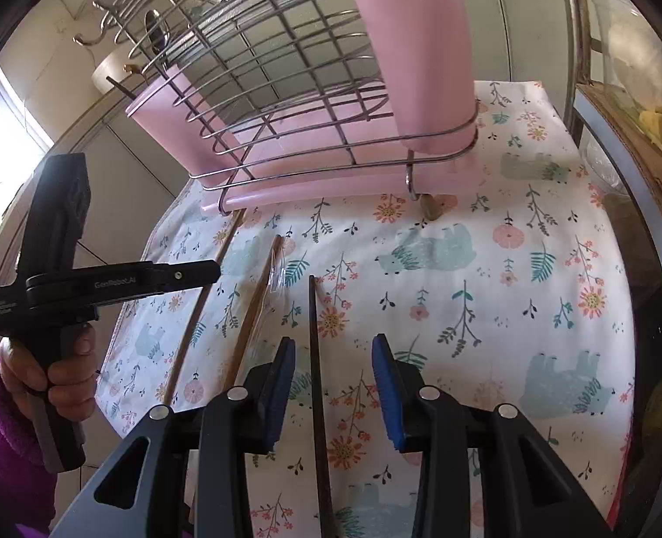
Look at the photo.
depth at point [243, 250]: 23.7 centimeters
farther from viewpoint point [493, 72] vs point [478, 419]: Point [493, 72]
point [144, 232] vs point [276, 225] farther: Point [144, 232]
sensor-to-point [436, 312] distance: 15.0 centimeters
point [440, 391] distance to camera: 7.5 centimeters
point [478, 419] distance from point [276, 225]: 21.2 centimeters
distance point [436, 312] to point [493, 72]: 84.1 centimeters
